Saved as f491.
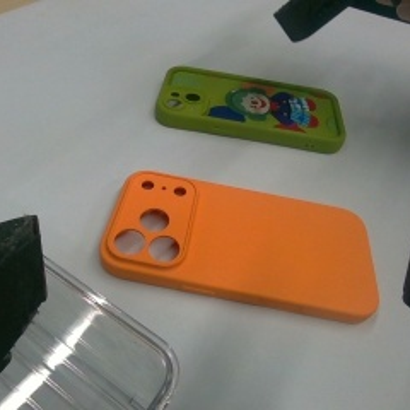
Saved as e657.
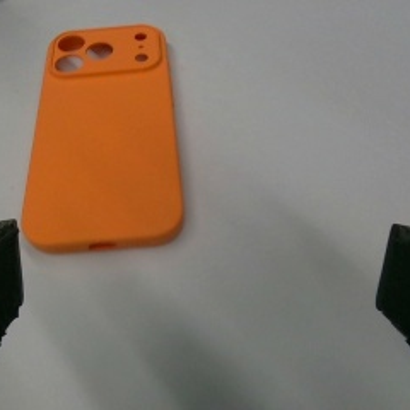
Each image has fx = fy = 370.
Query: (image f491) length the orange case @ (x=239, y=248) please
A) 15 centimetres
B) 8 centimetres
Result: A) 15 centimetres
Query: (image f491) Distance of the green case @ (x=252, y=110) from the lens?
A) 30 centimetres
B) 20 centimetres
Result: A) 30 centimetres
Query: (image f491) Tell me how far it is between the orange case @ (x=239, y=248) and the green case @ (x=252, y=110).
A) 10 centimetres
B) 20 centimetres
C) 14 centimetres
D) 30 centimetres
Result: C) 14 centimetres
